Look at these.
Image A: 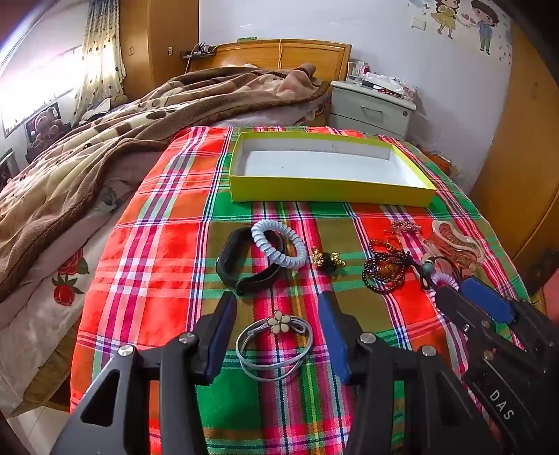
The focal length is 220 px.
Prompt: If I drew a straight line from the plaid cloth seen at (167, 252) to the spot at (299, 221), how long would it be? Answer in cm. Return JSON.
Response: {"estimate_cm": 13.5}

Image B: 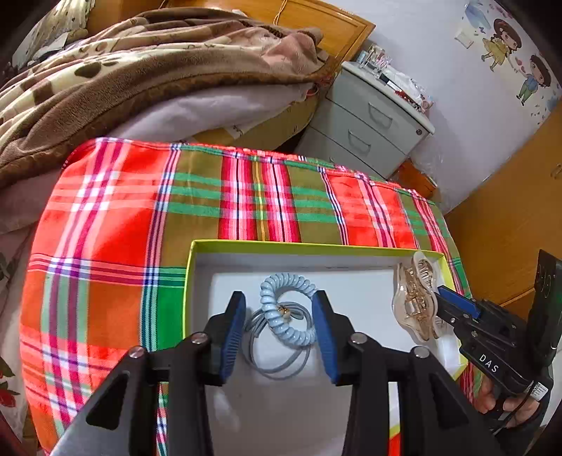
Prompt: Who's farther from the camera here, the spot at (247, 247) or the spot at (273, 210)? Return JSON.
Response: {"estimate": "spot at (273, 210)"}

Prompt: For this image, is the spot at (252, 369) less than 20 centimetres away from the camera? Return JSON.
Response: {"estimate": true}

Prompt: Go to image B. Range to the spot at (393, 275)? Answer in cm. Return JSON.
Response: {"estimate_cm": 20.1}

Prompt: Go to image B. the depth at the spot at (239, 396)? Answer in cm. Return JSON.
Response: {"estimate_cm": 10.7}

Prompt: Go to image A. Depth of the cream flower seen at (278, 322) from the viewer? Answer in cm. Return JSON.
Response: {"estimate_cm": 13.9}

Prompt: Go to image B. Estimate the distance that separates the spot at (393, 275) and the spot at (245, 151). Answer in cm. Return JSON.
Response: {"estimate_cm": 20.0}

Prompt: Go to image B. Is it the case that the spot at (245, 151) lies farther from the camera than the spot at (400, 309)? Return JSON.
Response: {"estimate": true}

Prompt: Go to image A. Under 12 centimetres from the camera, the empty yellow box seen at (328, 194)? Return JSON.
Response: {"estimate": false}

